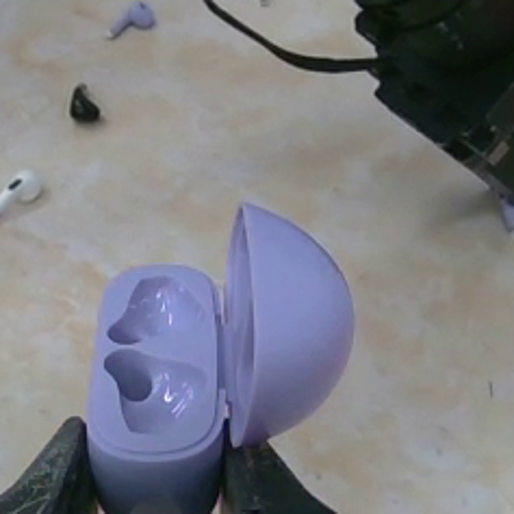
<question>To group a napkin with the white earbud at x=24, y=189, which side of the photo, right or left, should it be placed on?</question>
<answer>Left</answer>
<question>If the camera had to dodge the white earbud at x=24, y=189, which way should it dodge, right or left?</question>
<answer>Right</answer>
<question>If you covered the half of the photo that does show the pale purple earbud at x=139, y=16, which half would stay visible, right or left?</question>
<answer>Right</answer>
